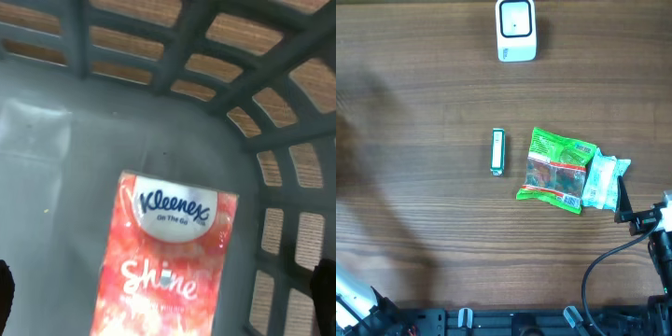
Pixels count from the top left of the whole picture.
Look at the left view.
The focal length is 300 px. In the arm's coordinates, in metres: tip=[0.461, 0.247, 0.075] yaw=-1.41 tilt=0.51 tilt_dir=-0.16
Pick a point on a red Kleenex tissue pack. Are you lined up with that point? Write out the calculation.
Red Kleenex tissue pack: pixel (168, 215)
Where the gripper would land: (150, 255)
Gap right in the picture ≈ 0.007 m
Gap up in the picture ≈ 0.016 m
Picture right, in the arm's axes = (cos(yaw), sin(yaw)) = (cos(-1.41), sin(-1.41)) = (0.160, -0.987)
Picture up, in the arm's axes = (-sin(yaw), cos(yaw)) = (0.987, 0.160)
Move = gap right × picture right + gap up × picture up = 0.007 × (0.160, -0.987) + 0.016 × (0.987, 0.160) = (0.017, -0.004) m
Goal = tip + move = (0.461, 0.247) + (0.017, -0.004) = (0.478, 0.243) m
Length of the move = √(0.017² + (-0.004)²) = 0.017 m
Lined up (within 0.02 m)? 0.017 < 0.02, so yes
